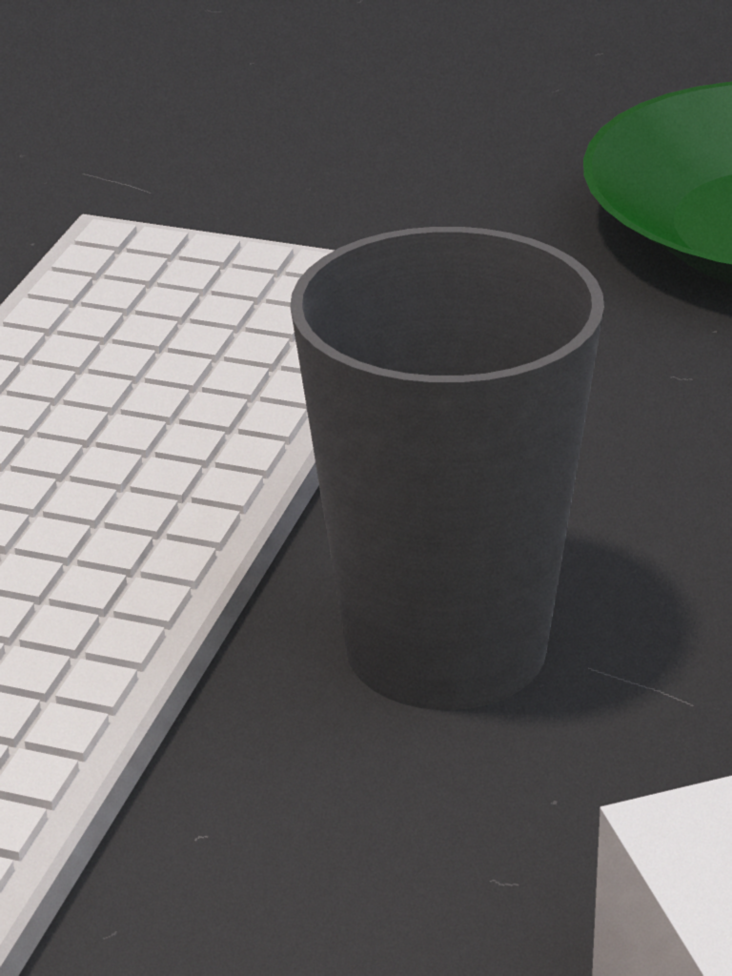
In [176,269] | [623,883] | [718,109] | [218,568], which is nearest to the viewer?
[623,883]

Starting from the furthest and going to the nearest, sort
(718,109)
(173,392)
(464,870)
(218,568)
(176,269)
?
(718,109) > (176,269) > (173,392) > (218,568) > (464,870)

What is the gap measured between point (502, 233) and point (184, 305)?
0.183 meters

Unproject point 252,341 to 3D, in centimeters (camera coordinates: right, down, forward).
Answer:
(-3.6, -4.6, 78.7)

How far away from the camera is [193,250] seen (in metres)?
0.838

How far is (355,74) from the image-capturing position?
99.2cm

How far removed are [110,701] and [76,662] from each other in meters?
0.023

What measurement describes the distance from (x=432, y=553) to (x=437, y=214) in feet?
0.956

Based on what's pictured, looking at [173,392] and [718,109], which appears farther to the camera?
[718,109]

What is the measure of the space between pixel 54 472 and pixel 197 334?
3.42 inches

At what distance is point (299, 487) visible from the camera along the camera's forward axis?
2.388 ft

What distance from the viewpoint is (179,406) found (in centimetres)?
75.8

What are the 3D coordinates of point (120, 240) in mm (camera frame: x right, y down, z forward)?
(-83, -84, 844)

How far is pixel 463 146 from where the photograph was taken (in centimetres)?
93.8

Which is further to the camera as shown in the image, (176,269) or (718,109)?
(718,109)

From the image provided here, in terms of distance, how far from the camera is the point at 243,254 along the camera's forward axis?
0.835 meters

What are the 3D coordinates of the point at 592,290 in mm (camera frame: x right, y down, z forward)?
(57, -50, 625)

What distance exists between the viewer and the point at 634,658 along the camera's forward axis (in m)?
0.677

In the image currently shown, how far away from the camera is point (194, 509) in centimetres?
71.0

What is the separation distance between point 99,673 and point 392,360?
11.3cm

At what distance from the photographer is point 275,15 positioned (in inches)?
41.03

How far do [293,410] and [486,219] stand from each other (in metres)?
0.167

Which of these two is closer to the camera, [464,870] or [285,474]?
[464,870]
